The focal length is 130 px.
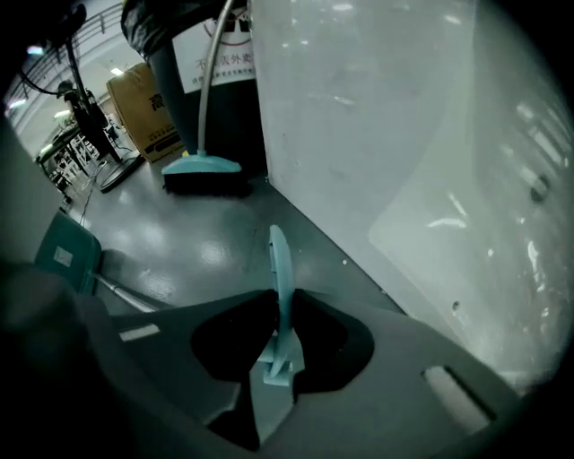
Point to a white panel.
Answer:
(404, 135)

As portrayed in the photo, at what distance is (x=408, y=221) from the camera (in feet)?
0.424

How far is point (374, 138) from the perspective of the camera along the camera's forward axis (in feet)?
0.367

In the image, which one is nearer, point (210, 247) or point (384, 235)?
point (384, 235)

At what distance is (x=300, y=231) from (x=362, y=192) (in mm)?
168

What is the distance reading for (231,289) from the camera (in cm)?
24.0

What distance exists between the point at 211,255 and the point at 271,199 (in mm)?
201

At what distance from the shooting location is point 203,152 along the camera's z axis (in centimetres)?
27.2

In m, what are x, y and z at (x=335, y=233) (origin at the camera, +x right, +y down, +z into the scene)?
(0.098, 0.015, 0.263)

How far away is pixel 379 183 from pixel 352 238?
118 millimetres

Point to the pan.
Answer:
(67, 252)

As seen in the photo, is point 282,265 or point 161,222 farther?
point 161,222

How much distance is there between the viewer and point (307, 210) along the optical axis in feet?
0.995

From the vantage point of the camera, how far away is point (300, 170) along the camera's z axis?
24.4cm

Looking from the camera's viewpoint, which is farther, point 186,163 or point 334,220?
point 186,163

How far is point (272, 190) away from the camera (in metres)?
0.372

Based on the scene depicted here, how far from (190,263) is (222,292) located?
10.6cm

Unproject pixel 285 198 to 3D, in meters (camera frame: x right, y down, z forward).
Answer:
(-0.003, -0.073, 0.358)

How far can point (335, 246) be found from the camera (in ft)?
0.936
